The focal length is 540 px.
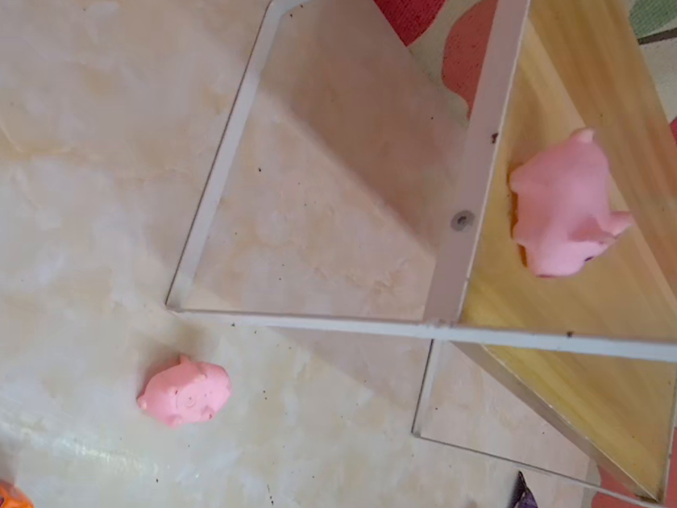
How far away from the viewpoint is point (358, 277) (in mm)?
445

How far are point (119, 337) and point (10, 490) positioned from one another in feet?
0.30

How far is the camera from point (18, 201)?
227 mm

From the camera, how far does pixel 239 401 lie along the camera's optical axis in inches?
13.38

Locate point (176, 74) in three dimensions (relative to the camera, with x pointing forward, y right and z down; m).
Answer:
(0.308, -0.093, -0.097)

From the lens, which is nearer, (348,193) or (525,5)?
(525,5)

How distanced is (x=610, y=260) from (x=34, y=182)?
0.29 meters

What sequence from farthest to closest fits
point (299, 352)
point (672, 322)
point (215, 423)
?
1. point (672, 322)
2. point (299, 352)
3. point (215, 423)

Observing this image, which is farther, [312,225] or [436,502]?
[436,502]

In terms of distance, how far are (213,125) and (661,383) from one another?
317 millimetres

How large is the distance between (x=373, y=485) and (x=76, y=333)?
0.964 feet

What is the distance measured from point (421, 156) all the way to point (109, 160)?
12.24 inches

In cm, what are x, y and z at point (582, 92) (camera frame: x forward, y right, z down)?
(29.7, 10.2, -6.6)

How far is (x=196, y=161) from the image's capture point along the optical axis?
318 mm

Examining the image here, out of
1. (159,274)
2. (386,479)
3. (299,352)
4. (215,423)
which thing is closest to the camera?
(159,274)

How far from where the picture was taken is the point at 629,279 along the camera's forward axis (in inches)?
14.04

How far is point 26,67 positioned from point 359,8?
0.28 meters

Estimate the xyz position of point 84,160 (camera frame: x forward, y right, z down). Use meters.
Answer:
(0.257, -0.128, -0.046)

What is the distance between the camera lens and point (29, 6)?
237mm

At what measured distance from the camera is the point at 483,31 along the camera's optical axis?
0.51 metres

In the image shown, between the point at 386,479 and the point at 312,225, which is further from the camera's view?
the point at 386,479

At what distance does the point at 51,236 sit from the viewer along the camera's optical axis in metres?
0.24

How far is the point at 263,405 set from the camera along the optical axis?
1.171ft
